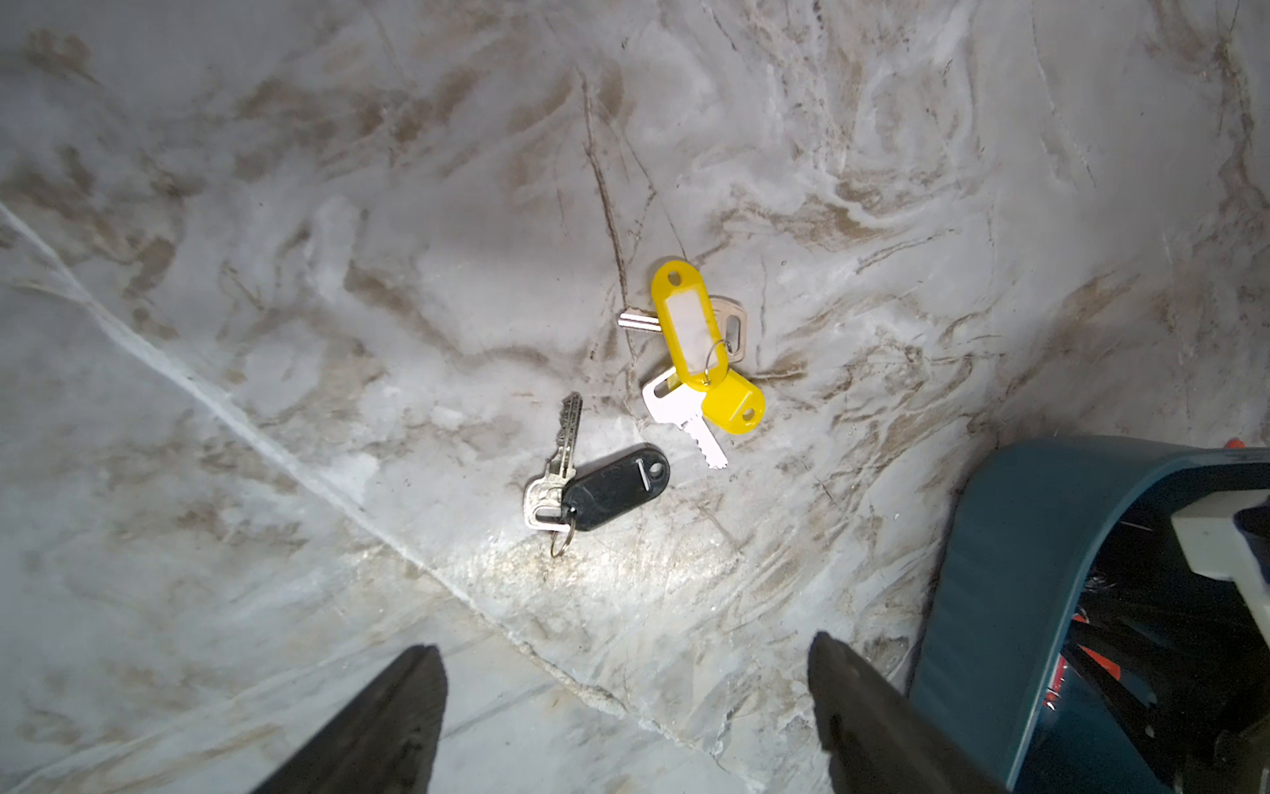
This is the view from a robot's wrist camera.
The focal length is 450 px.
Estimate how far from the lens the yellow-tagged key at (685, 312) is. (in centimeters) ~17.2 centimeters
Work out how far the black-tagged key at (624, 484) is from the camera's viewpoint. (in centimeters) ~18.6 centimeters
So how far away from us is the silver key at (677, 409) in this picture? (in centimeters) ~18.6 centimeters
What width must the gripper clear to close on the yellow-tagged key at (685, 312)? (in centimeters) ~2.2 centimeters
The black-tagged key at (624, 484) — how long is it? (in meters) ~0.048 meters
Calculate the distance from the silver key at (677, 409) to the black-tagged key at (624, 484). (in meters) ~0.036 meters
